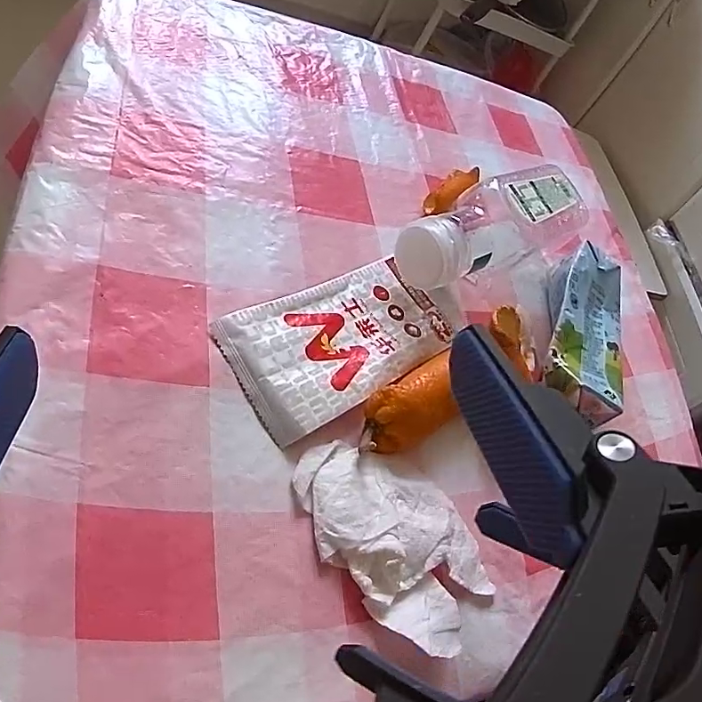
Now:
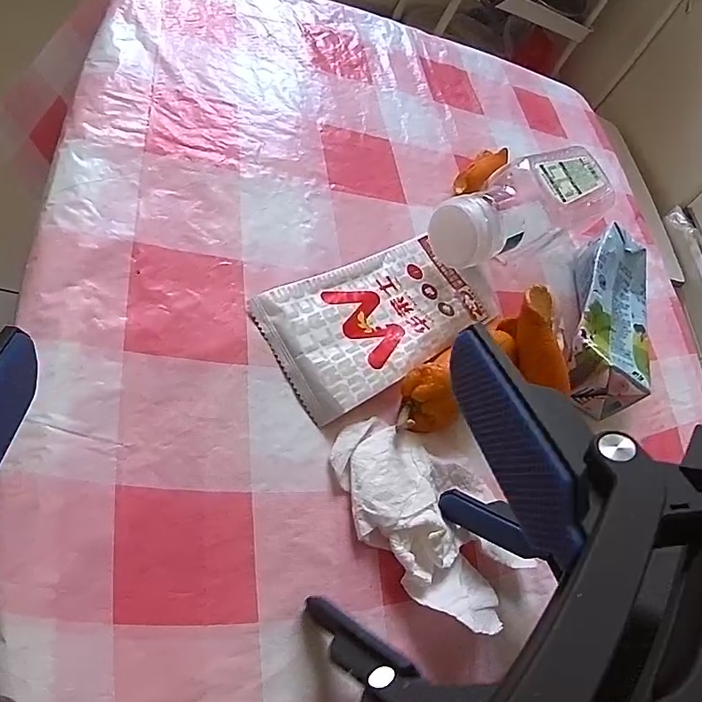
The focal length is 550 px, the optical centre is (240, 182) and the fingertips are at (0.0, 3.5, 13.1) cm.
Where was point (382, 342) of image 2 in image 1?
[346, 364]
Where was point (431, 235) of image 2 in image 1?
[398, 256]
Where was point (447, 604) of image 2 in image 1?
[406, 627]
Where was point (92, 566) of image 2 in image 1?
[57, 584]
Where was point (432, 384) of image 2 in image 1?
[395, 406]
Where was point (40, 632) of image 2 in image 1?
[8, 648]
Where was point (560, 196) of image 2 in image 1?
[531, 215]
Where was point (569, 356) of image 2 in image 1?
[540, 376]
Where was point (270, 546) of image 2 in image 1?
[232, 566]
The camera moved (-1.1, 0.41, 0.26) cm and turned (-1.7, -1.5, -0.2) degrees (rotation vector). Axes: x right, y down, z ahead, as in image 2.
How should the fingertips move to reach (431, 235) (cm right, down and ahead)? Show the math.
Same point in image 1: (398, 256)
Lens distortion: too large to triangulate
Estimated depth: about 30.3 cm
Right of the camera: about 11.0 cm
Down from the camera: about 3.1 cm
From the fingertips = (right, down, depth) - fingertips = (11.0, 3.1, 30.3) - (0.0, 3.5, 13.1) = (11.0, -0.4, 17.2) cm
Between the fingers? no
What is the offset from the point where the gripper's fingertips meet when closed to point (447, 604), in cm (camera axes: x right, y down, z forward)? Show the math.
Same point in image 1: (406, 627)
Lens distortion: too large to triangulate
Estimated depth: about 16.8 cm
Right of the camera: about 8.7 cm
Down from the camera: about 17.8 cm
From the fingertips = (right, down, depth) - fingertips = (8.7, 17.8, 16.8) - (0.0, 3.5, 13.1) = (8.7, 14.3, 3.7) cm
Between the fingers? no
